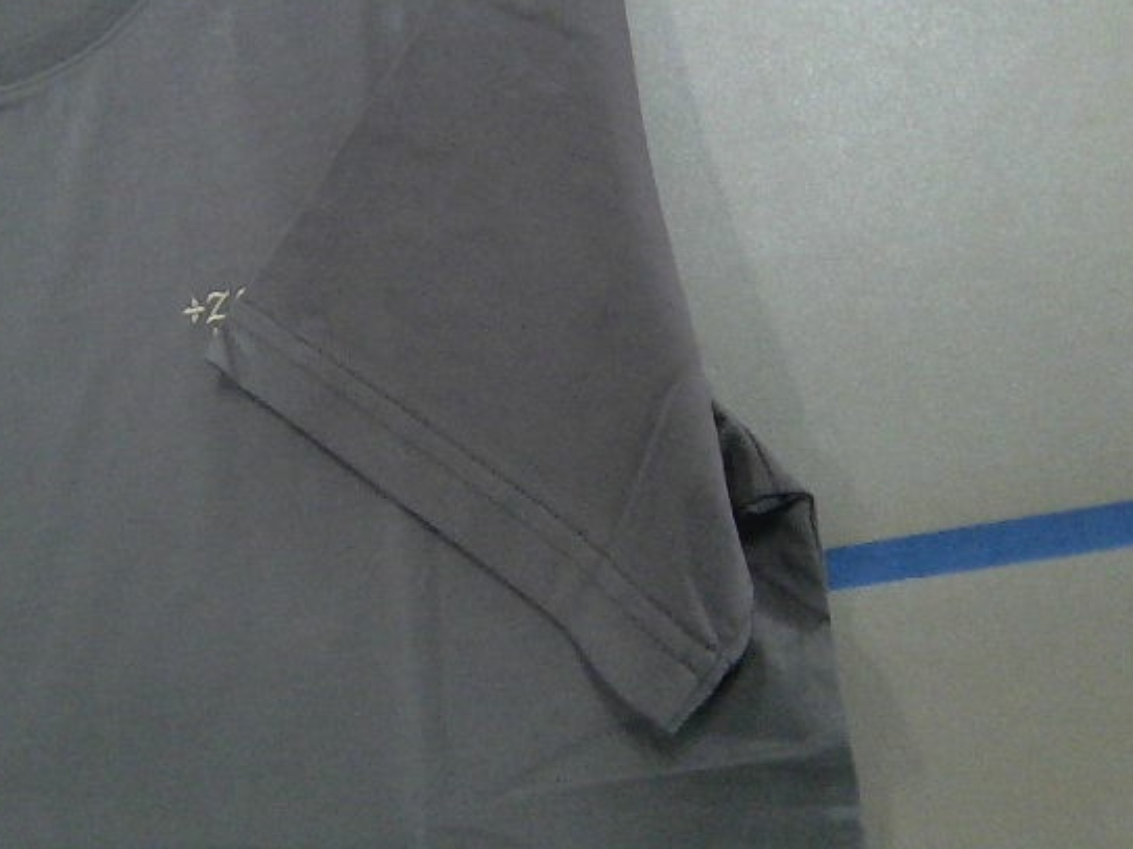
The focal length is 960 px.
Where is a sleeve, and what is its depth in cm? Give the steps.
Position in the image: (464, 318)
Endpoints: (215, 365), (677, 274)
Apparent span = sqrt((677 - 215)^2 + (365 - 274)^2) = 471 px
Actual span ≈ 14.3 cm
Distance = focal length * actual span / apparent span = 960 * 14.3 / 471 = 29.1 cm
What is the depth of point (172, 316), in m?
0.31
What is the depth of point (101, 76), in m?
0.34
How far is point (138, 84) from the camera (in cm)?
33.2
